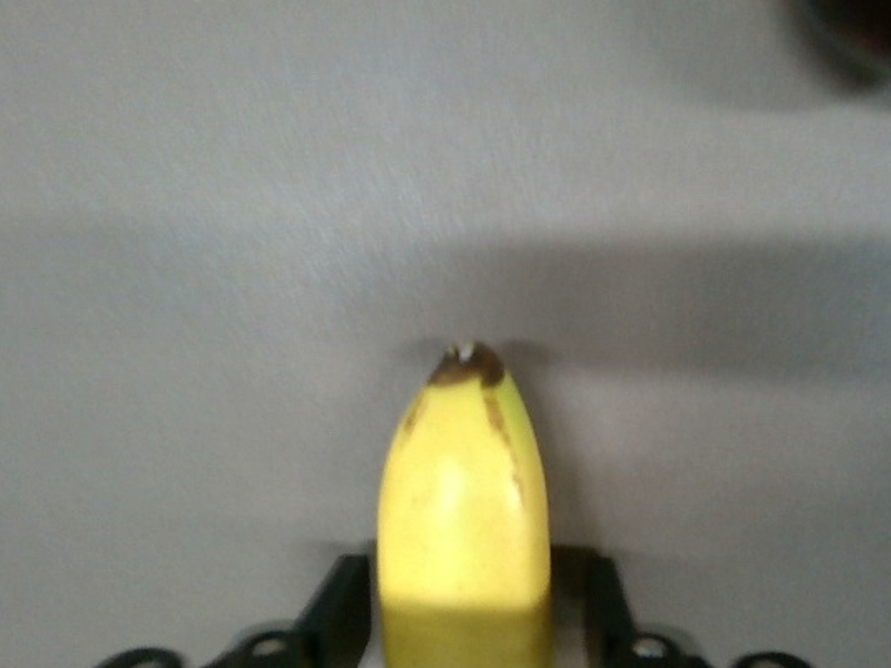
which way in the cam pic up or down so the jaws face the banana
up
